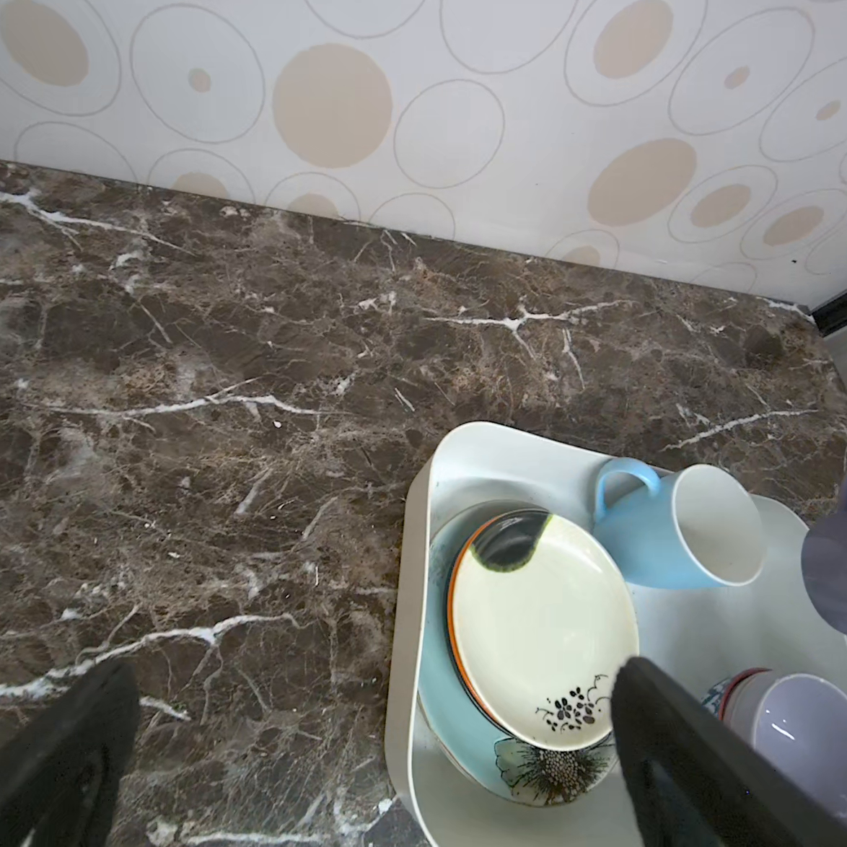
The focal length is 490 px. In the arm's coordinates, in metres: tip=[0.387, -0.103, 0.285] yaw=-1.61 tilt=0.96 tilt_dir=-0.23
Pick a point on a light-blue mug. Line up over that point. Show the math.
Light-blue mug: pixel (669, 545)
Going straight down, the gripper lands at: (258, 683)
Offset right in the image ≈ 0.275 m
Offset up in the image ≈ 0.081 m
Image right, in the arm's axes = (cos(yaw), sin(yaw)) = (cos(-1.61), sin(-1.61)) = (-0.039, -0.999)
Image up, in the arm's axes = (-sin(yaw), cos(yaw)) = (0.999, -0.039)
Move = offset right × image right + offset up × image up = 0.275 × (-0.039, -0.999) + 0.081 × (0.999, -0.039) = (0.070, -0.278) m
Target = tip + move = (0.387, -0.103) + (0.070, -0.278) = (0.457, -0.381) m
Distance to move = √(0.070² + (-0.278)²) = 0.287 m
Lined up to begin with (within 0.02 m)? 0.287 ≥ 0.02, so no
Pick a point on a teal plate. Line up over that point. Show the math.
Teal plate: pixel (524, 773)
Going straight down, the gripper lands at: (258, 683)
Offset right in the image ≈ 0.185 m
Offset up in the image ≈ -0.053 m
Image right, in the arm's axes = (cos(yaw), sin(yaw)) = (cos(-1.61), sin(-1.61)) = (-0.039, -0.999)
Image up, in the arm's axes = (-sin(yaw), cos(yaw)) = (0.999, -0.039)
Move = offset right × image right + offset up × image up = 0.185 × (-0.039, -0.999) + (-0.053) × (0.999, -0.039) = (-0.060, -0.183) m
Target = tip + move = (0.387, -0.103) + (-0.060, -0.183) = (0.327, -0.286) m
Distance to move = √((-0.060)² + (-0.183)²) = 0.193 m
Lined up to begin with (within 0.02 m)? 0.193 ≥ 0.02, so no
